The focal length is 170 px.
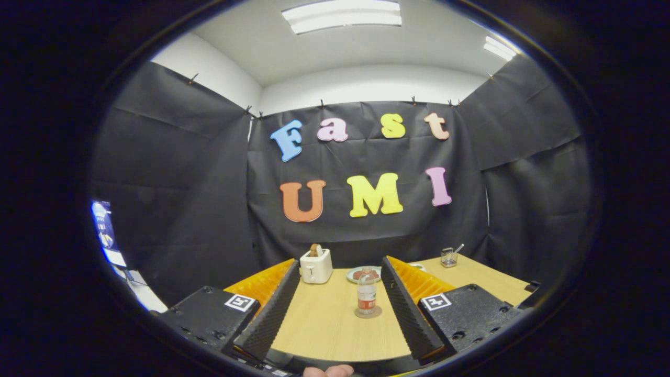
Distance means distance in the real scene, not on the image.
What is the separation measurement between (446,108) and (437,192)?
1.001 metres

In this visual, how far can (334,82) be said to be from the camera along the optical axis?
1.730 m

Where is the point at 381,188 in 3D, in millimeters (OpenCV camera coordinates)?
(275, -16, 1095)

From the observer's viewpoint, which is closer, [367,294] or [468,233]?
[367,294]

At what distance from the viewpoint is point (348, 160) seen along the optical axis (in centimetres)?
117.0

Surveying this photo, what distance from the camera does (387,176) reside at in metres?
1.112

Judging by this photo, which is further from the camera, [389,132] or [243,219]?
[389,132]

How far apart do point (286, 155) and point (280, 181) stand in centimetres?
23.5

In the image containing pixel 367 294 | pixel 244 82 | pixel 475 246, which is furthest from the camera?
pixel 244 82

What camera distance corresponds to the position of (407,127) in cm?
118.9

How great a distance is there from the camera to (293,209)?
111.1cm

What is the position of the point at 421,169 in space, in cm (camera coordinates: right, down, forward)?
(57.6, -17.4, 109.0)

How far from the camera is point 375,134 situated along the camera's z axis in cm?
119.5

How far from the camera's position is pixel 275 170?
120.3 cm

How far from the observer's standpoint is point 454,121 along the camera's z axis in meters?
1.103

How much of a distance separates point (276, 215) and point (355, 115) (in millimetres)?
1071

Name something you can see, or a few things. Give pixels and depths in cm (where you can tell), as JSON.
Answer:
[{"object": "round brown coaster", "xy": [368, 313], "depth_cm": 42.3}, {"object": "small clear glass cup", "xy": [448, 256]}, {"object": "white toaster", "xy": [315, 266], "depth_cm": 72.2}, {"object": "plate", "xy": [358, 274]}, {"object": "wooden table", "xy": [324, 324]}]

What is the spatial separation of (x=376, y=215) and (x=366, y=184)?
0.798 feet
